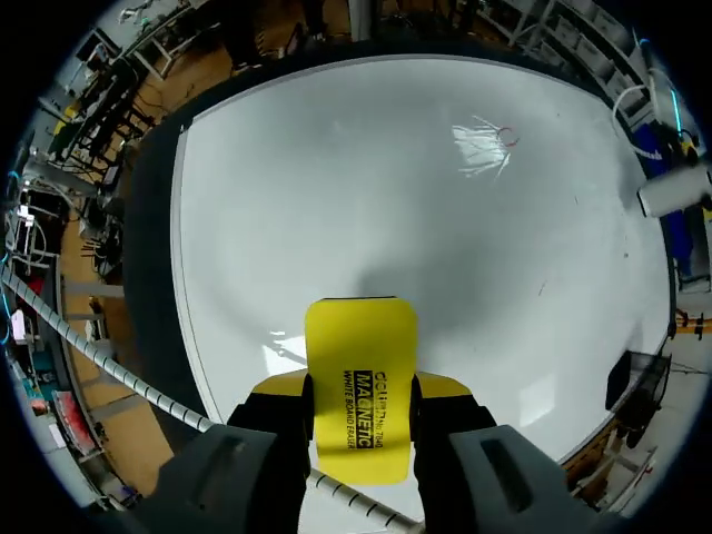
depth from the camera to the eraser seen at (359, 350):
9 cm.
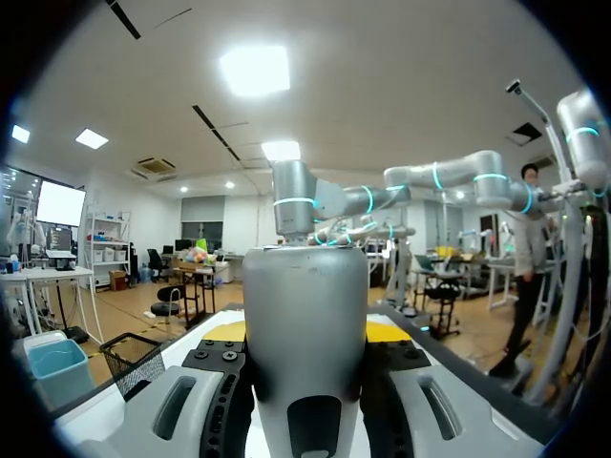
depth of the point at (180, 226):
510 cm.
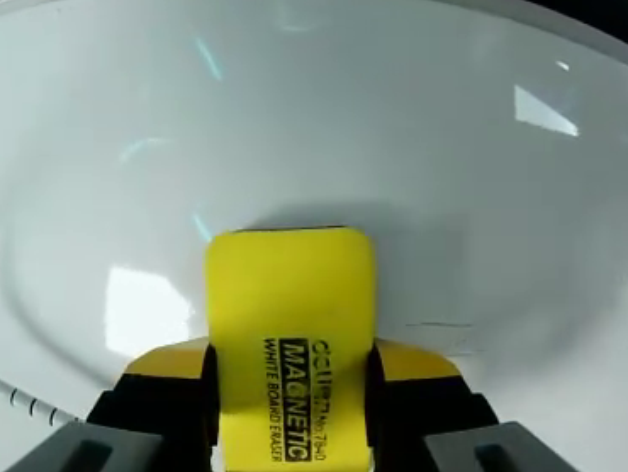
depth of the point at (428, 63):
13 cm.
